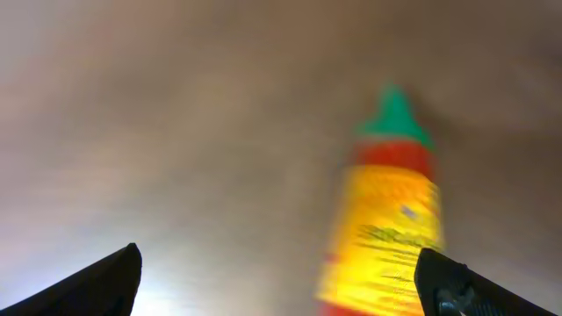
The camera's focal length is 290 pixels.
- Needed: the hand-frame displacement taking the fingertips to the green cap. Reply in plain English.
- Travel 3.1 inches to the right, 0.4 inches up and 4.7 inches forward.
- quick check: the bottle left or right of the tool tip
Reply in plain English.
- The answer is right.
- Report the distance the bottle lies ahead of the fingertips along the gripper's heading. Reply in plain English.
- 2.2 inches from the fingertips.
